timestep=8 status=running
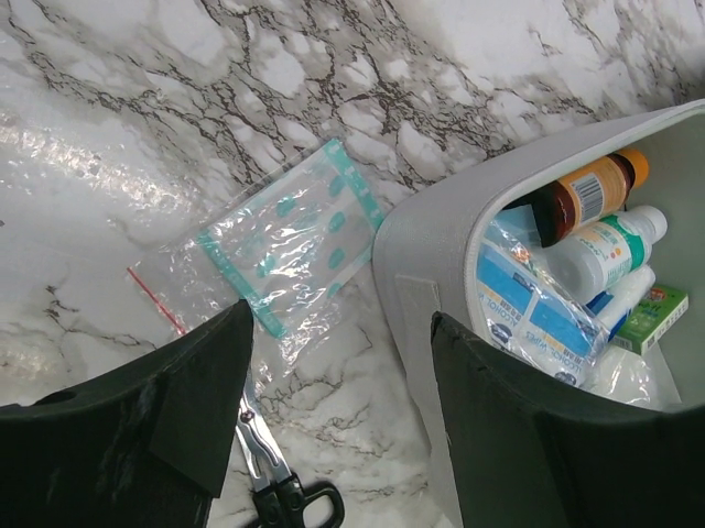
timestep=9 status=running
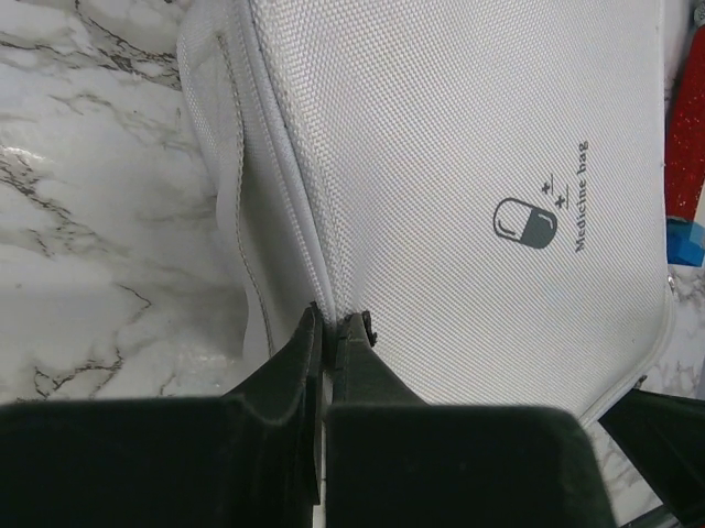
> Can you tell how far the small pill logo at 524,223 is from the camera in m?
About 0.18 m
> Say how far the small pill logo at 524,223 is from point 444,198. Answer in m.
About 0.05 m
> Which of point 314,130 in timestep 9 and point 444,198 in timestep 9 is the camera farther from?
Point 444,198 in timestep 9
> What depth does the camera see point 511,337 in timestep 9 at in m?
About 0.19 m
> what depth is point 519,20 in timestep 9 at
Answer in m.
About 0.17 m
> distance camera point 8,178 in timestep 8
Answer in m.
About 0.17 m
